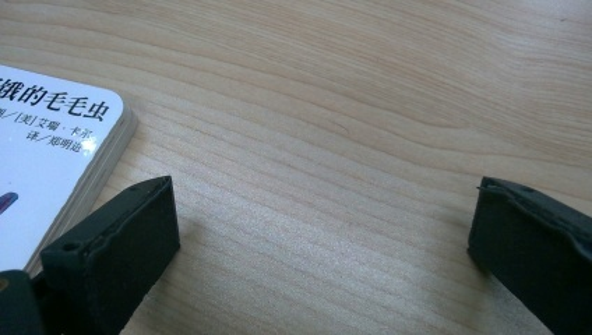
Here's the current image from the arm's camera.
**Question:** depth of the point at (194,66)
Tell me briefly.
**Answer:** Estimated at 129 millimeters.

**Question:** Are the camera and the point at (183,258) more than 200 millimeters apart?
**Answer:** nope

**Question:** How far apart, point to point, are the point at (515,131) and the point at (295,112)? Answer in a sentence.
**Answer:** They're about 84 millimeters apart.

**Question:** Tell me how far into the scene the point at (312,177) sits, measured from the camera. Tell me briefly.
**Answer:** 106 millimeters or so.

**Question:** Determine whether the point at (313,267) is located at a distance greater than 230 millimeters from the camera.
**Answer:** nope

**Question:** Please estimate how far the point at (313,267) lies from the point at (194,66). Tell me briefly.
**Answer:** Around 96 millimeters, point to point.

